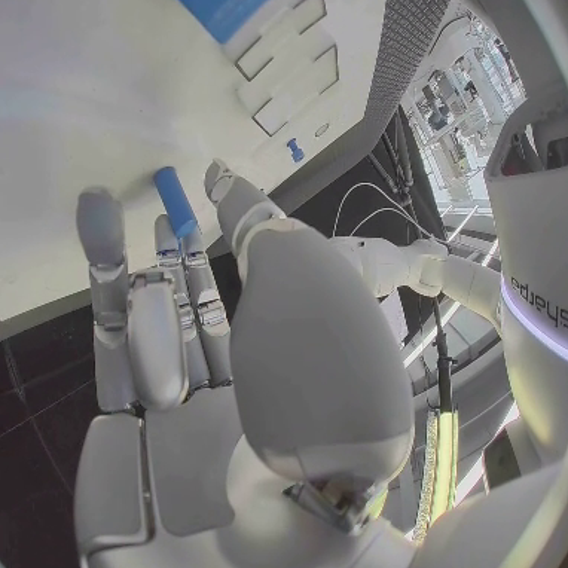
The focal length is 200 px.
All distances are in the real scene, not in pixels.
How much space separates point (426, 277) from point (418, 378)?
3540 millimetres

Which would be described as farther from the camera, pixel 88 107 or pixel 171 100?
pixel 171 100

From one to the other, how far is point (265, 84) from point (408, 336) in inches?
58.80

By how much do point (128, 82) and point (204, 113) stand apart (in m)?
0.056

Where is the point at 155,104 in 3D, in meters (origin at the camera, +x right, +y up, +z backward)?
(-0.065, 0.076, -0.073)

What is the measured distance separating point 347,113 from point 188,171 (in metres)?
0.225

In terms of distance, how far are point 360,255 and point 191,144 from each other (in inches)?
14.19

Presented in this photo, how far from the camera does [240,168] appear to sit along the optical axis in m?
0.201

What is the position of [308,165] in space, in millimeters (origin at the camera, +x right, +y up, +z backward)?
(52, 179, -358)

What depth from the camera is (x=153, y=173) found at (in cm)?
11.8

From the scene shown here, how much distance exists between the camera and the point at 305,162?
1.067ft

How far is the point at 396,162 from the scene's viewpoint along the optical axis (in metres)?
0.705

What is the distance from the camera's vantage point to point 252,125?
14.7 cm

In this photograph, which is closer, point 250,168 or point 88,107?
point 88,107

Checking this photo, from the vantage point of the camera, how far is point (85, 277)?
6.18 inches

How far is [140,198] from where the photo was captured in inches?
5.08

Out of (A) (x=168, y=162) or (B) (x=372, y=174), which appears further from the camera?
(B) (x=372, y=174)

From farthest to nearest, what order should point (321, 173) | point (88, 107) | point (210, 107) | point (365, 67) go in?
point (321, 173)
point (365, 67)
point (210, 107)
point (88, 107)

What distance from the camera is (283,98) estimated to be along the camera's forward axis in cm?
11.4

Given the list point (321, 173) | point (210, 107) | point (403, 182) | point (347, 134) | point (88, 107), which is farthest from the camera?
point (403, 182)

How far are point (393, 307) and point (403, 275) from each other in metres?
0.838

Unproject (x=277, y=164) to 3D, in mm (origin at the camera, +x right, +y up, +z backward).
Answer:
(-6, 131, -254)

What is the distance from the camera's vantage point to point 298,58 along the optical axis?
0.293 ft
